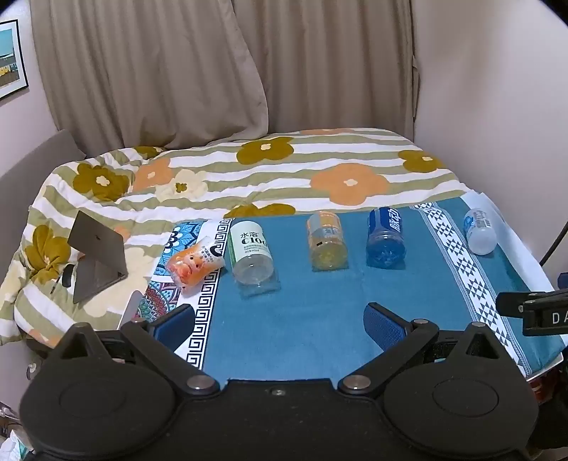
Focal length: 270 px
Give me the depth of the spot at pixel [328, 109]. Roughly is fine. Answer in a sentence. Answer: It's 1366 millimetres away.
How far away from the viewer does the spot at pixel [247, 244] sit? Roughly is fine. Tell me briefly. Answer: Roughly 382 millimetres from the viewpoint.
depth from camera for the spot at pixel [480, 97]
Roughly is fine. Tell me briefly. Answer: 726 millimetres.
